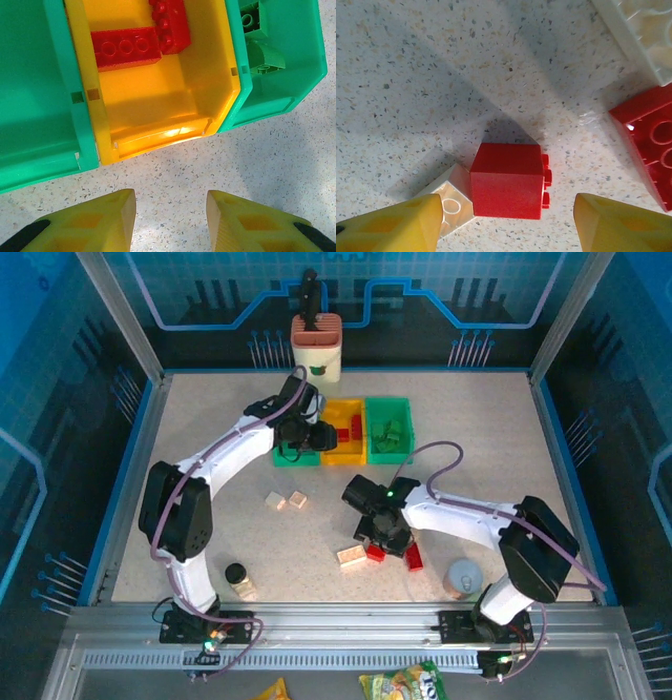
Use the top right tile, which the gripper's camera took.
- Depth estimate for the flat red studded lego at pixel column 651, row 147, please. In cm, please.
= 10.4
- What's the depth to the larger cream lego at pixel column 640, row 37? In cm, please.
= 8.3
- Say the depth of the small cream lego at pixel column 451, row 202. In cm, please.
= 12.8
- How far is the small red block lego at pixel column 506, row 181 from where the picture was taken? In cm, please.
= 10.7
- Along the viewing direction, how far away is point column 579, row 134? In cm, please.
= 12.5
- Point column 620, row 44 — depth? In cm, please.
= 10.1
- how far apart the small red block lego at pixel column 506, row 181 and the flat red studded lego at pixel column 651, row 147
In cm, please.
= 7.6
- Estimate the camera's range to point column 601, row 189. In cm, please.
= 14.0
